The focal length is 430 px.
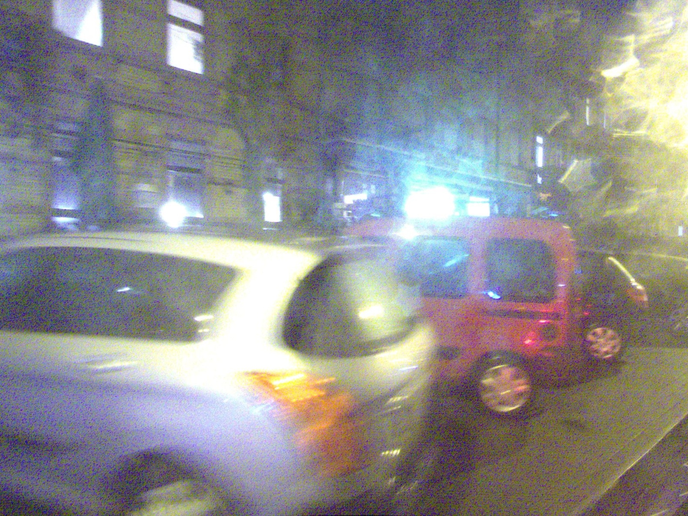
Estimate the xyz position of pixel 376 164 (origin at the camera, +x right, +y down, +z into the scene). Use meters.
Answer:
(1.16, -3.17, 14.89)

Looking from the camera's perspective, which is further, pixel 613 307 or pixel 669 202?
pixel 669 202

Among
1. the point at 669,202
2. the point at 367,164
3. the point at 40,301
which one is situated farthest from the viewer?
the point at 669,202

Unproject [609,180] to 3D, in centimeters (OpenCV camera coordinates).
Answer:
(1281, -360, 2020)

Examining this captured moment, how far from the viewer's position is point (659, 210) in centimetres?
3251

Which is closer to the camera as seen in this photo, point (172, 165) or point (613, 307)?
point (613, 307)

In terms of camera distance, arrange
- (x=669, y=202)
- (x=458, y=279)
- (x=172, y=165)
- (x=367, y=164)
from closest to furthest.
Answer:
(x=458, y=279)
(x=172, y=165)
(x=367, y=164)
(x=669, y=202)

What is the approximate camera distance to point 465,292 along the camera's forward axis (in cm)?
384

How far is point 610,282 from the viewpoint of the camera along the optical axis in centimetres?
550

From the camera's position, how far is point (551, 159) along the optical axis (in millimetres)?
23089

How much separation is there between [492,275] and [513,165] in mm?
18919

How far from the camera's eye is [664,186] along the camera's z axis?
118 feet

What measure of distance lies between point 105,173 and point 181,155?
3128 millimetres

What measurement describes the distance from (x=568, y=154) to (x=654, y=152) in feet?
51.9

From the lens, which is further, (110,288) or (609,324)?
(609,324)

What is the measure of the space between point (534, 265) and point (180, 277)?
2999mm

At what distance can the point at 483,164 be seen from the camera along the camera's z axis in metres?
19.4

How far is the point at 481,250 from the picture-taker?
386cm

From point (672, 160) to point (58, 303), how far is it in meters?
46.7

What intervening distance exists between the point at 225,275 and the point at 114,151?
7.93 meters

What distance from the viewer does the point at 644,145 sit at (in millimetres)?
32370

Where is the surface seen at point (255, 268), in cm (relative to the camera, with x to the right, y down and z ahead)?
(-38, 4, 185)

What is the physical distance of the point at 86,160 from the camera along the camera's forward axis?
808 cm
